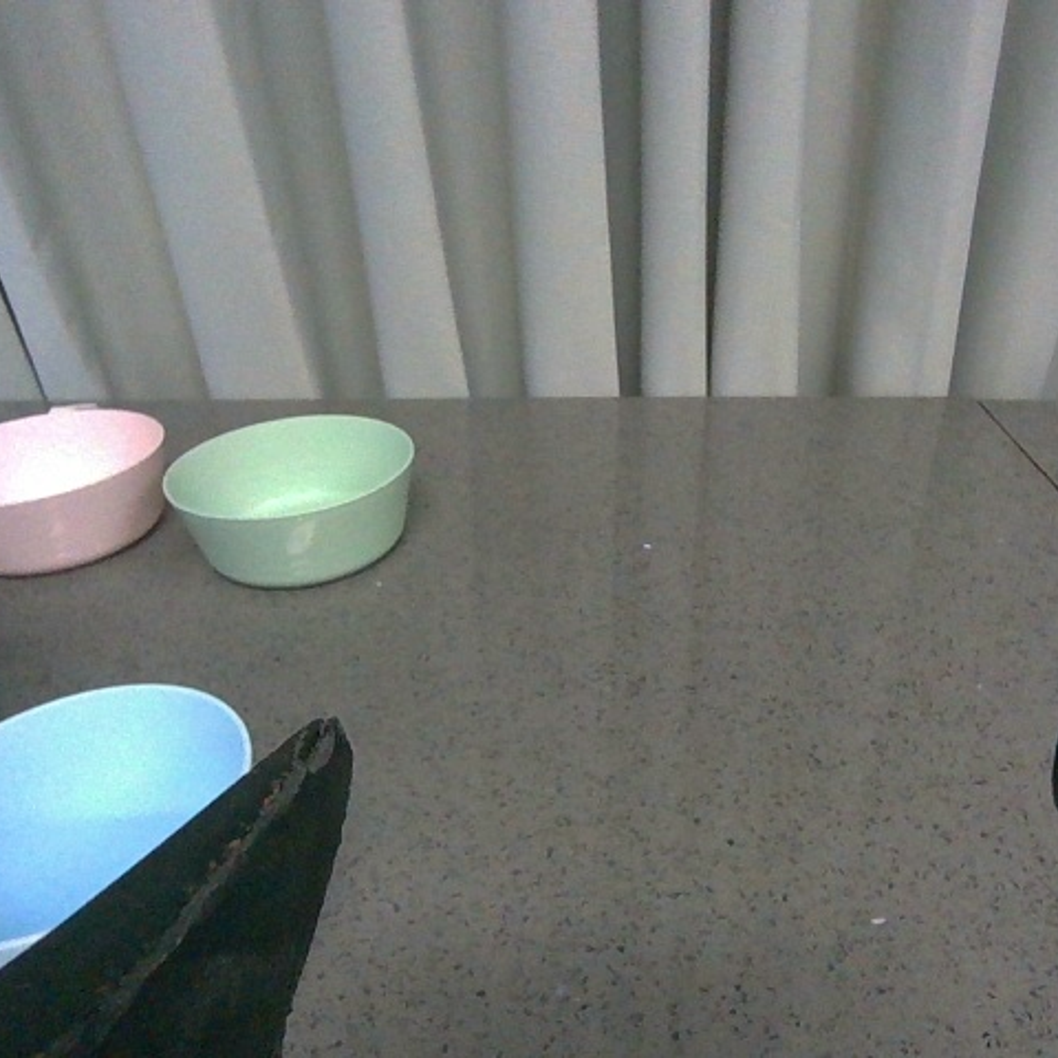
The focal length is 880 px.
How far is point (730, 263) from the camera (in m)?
0.59
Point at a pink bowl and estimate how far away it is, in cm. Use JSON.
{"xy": [60, 508], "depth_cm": 41.0}
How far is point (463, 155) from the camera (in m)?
0.58
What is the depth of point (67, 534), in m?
0.42
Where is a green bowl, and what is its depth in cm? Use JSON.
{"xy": [338, 508], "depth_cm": 39.3}
